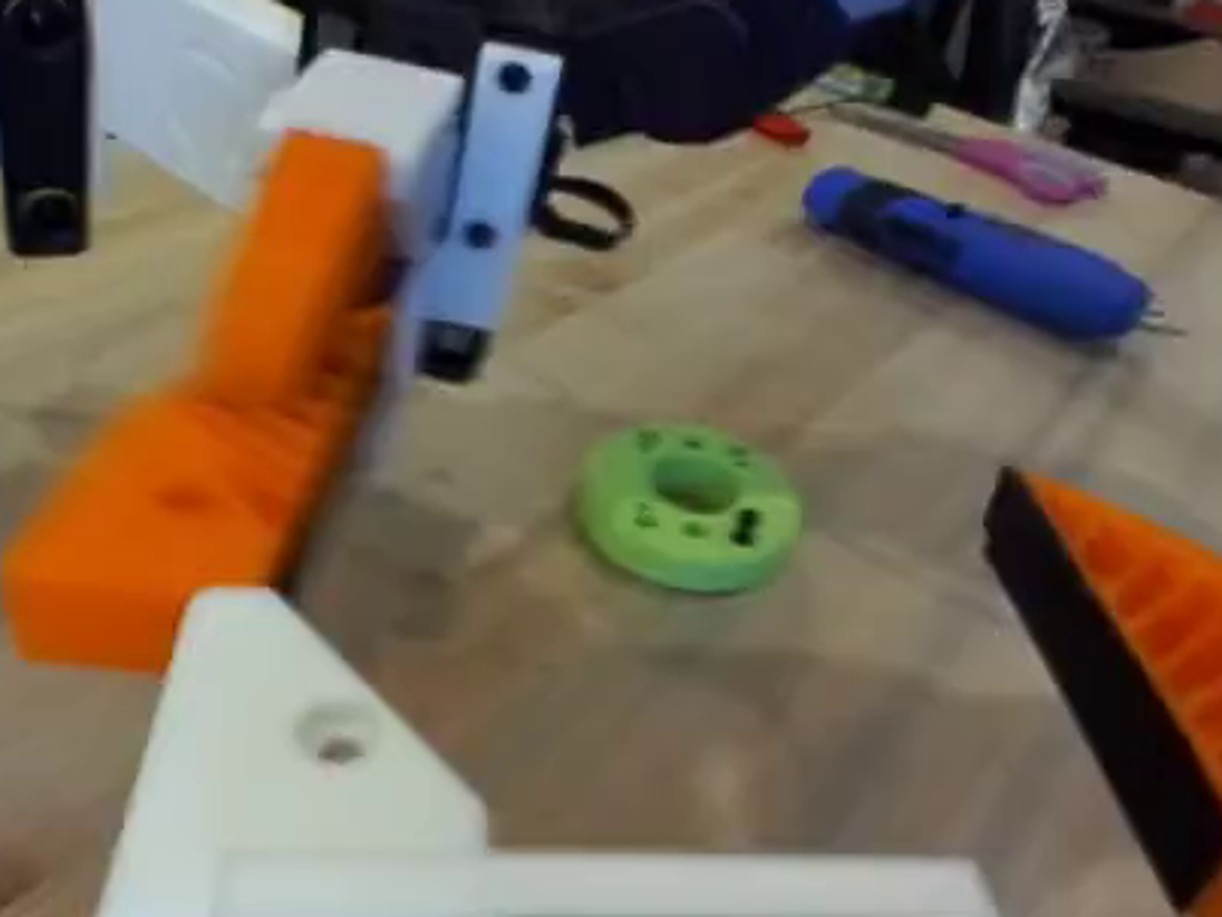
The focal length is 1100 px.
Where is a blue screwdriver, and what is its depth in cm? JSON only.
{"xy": [972, 249], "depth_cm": 63.3}
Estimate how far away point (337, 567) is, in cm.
40.8
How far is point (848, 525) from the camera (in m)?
0.467
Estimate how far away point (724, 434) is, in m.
0.471
